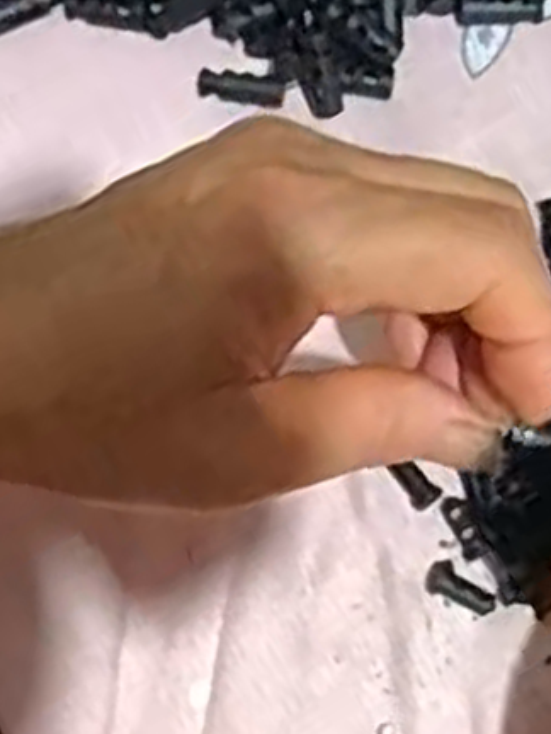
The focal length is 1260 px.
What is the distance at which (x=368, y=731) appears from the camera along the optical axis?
0.313 meters

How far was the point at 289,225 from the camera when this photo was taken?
226mm

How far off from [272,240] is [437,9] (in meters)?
0.179

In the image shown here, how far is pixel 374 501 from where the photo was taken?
33.2 cm

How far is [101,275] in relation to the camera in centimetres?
24.0

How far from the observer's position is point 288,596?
326mm

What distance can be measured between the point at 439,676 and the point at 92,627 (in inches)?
3.58

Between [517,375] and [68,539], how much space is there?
0.141m

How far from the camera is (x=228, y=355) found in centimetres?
23.7

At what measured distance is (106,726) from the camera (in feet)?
1.042

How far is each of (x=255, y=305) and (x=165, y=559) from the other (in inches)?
4.81

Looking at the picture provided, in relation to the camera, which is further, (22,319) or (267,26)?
(267,26)

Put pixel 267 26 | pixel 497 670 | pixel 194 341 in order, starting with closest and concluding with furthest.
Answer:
pixel 194 341, pixel 497 670, pixel 267 26

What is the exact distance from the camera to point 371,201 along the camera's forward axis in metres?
0.233

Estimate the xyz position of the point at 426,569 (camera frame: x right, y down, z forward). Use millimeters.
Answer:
(39, 53, 325)

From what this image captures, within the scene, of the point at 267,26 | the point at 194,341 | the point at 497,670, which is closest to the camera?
the point at 194,341

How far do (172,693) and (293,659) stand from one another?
0.032m

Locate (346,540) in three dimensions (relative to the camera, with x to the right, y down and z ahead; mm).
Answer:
(19, 46, 329)

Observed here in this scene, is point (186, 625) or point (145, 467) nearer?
point (145, 467)

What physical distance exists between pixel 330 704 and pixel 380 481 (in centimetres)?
6.0

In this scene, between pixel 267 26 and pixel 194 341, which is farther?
pixel 267 26

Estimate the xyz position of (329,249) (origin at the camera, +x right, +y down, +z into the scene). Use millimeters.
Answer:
(10, -21, 228)

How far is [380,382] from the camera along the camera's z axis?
0.260 metres
